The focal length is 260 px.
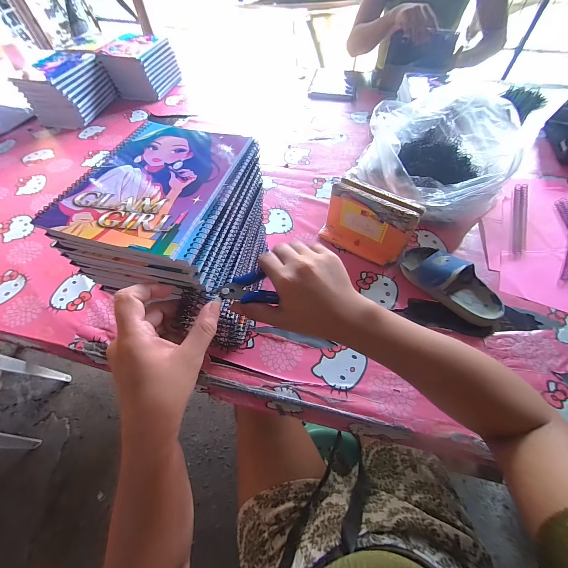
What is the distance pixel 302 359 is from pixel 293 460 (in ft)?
0.699

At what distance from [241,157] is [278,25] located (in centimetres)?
170.4

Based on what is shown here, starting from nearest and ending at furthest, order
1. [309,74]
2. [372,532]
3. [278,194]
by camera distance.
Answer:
[372,532]
[278,194]
[309,74]

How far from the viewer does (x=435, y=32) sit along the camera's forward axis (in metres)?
0.802

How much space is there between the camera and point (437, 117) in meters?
0.589

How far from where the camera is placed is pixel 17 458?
1.076 metres

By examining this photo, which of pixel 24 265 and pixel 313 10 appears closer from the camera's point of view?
pixel 24 265

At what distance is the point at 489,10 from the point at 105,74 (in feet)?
4.502

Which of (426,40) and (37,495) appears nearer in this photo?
(426,40)

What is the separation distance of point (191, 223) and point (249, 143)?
0.144 m

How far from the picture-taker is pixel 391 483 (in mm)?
441

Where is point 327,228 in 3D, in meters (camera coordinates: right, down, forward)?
(0.092, -0.117, 0.544)

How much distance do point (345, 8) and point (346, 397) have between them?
5.745ft

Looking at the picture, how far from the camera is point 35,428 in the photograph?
1.140 metres

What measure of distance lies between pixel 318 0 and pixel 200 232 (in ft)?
5.696

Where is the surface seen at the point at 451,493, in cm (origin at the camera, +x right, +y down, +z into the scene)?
(27.6, 34.6, 42.6)

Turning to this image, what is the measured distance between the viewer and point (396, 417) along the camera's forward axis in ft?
1.176

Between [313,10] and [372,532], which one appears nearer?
[372,532]

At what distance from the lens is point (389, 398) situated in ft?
1.228

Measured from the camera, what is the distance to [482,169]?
0.545 meters

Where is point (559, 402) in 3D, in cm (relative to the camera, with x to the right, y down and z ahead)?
(38.9, 16.8, 36.5)

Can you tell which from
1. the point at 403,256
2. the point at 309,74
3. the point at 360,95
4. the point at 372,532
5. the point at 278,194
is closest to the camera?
the point at 372,532

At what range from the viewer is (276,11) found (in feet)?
4.544
